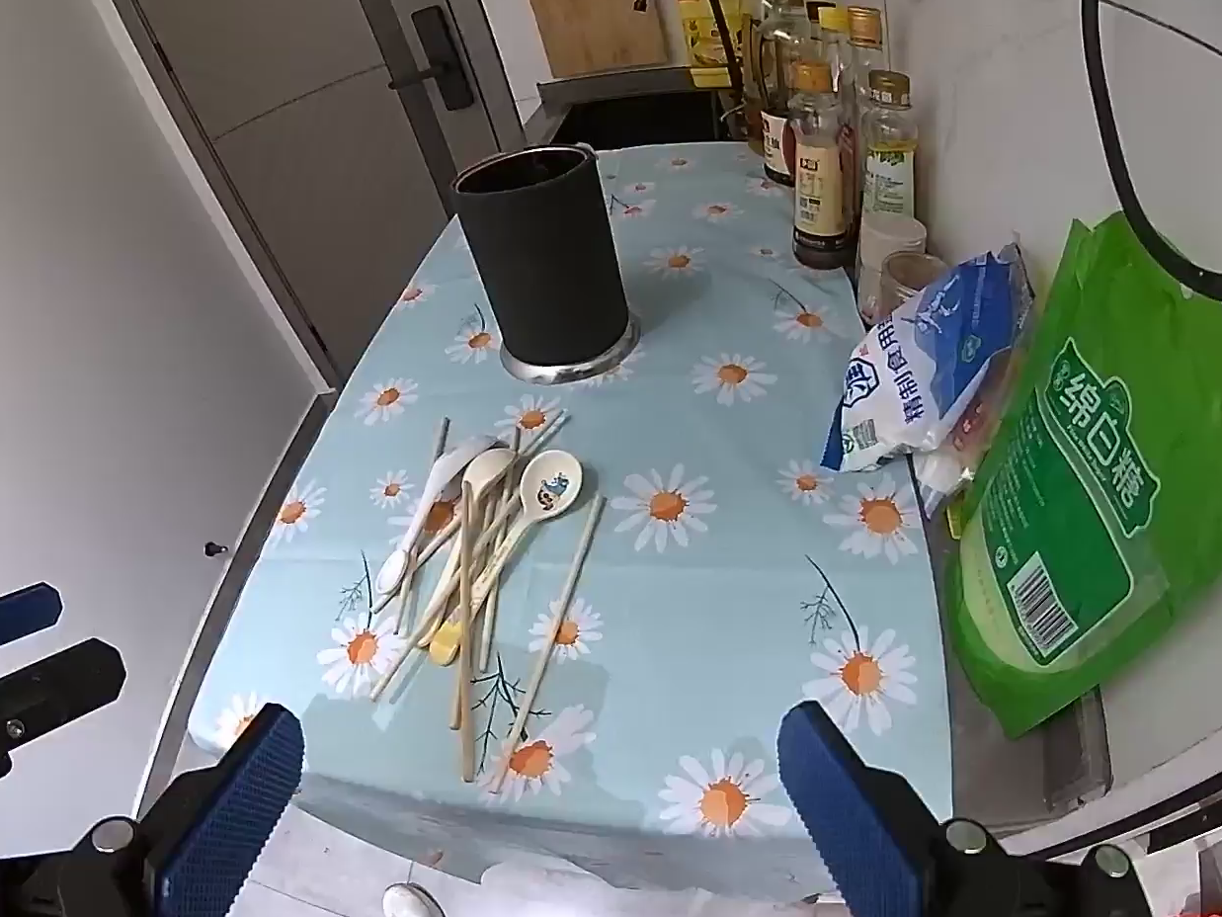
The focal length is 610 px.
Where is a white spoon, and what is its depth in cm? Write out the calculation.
Pixel: (463, 454)
Edge pixels: (375, 585), (476, 436)
Size in pixels = √((476 - 375)² + (585 - 436)²) = 180 px
Actual size ≈ 12.4 cm
Depth = focal length × actual size / size in pixels = 610 × 12.4 / 180 = 42.0 cm
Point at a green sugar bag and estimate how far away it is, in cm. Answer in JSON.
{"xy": [1050, 578], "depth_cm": 18.9}
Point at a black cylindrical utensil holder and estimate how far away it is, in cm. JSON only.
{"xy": [534, 221], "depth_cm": 36.1}
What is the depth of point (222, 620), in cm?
162.1
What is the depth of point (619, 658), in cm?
31.9
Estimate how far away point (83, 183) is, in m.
0.993
